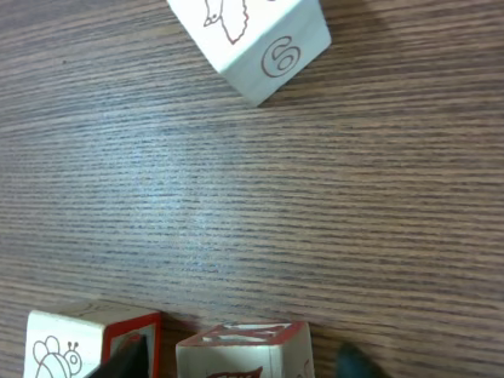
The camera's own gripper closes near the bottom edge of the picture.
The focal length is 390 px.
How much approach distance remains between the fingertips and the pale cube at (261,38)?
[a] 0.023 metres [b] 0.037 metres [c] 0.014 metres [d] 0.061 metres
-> [b] 0.037 metres
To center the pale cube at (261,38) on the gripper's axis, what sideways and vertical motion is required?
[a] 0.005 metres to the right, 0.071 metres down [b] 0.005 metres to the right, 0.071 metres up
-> [b] 0.005 metres to the right, 0.071 metres up
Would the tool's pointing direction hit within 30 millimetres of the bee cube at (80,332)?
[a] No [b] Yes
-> [a] No
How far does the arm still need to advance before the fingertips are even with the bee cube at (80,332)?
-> 0.018 metres
